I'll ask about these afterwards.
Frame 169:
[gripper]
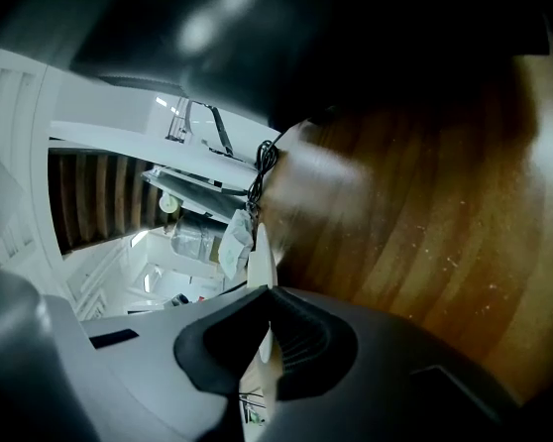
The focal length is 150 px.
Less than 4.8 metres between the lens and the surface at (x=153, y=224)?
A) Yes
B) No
A)
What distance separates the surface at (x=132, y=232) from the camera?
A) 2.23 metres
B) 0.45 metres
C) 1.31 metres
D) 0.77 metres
A)
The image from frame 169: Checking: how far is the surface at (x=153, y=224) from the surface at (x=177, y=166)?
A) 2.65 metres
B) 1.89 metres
A)
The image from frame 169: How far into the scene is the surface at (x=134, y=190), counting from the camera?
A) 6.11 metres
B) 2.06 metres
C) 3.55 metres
B)
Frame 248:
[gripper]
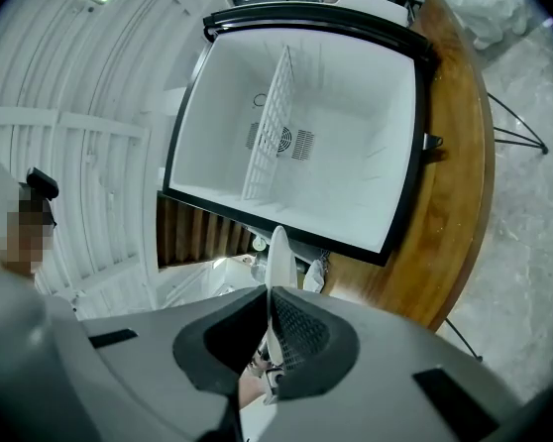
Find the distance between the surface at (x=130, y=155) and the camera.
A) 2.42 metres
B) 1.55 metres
B)
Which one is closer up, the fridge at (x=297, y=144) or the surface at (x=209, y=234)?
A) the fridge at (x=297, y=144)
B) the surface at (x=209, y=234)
A)
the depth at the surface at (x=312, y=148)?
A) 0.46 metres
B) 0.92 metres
A)
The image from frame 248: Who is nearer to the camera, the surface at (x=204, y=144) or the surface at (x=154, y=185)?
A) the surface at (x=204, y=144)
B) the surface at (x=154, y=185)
A)
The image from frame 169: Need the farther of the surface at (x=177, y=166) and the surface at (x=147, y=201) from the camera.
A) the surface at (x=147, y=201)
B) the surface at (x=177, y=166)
A)
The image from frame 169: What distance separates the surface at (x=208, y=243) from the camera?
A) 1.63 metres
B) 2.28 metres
B)
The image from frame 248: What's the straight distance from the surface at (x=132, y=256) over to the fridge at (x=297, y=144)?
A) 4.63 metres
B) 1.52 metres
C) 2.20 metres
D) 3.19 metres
D)
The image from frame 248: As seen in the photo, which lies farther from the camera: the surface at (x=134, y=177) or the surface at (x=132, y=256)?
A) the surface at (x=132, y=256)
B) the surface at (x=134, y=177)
A)
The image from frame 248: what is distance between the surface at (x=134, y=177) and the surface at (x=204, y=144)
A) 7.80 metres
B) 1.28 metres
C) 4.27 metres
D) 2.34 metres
D)
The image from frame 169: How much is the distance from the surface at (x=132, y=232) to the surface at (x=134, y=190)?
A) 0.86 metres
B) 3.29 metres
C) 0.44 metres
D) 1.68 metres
A)
